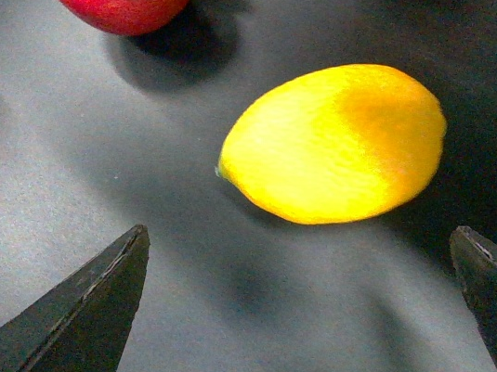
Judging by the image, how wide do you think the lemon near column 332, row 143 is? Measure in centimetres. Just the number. 5.4
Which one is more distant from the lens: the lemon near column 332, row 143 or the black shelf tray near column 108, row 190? black shelf tray
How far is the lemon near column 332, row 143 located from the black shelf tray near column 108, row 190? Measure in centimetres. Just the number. 12.4
